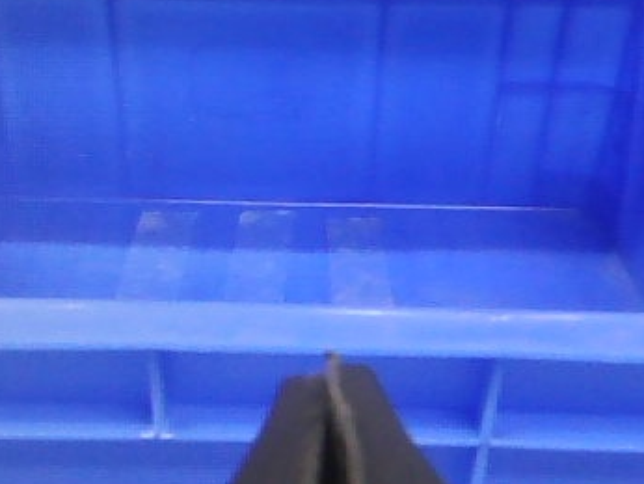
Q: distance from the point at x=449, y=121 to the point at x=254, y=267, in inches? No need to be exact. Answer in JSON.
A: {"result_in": 5}
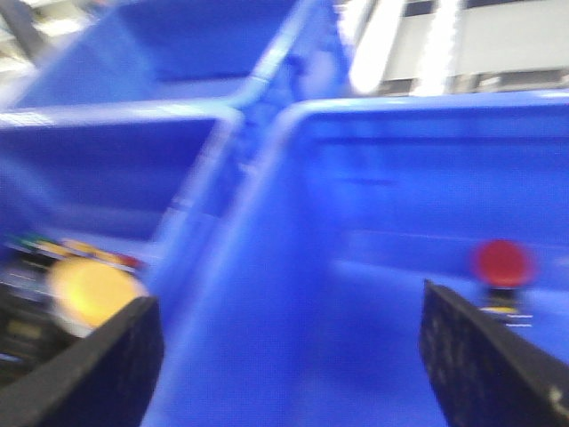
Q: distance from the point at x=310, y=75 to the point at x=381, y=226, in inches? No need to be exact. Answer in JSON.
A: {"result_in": 8}
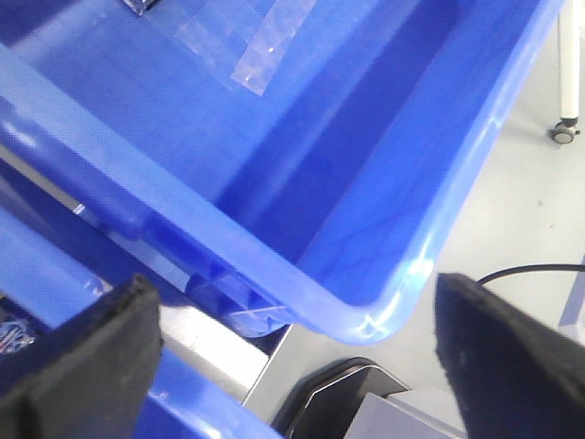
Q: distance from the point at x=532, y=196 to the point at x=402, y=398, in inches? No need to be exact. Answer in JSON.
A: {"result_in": 31}
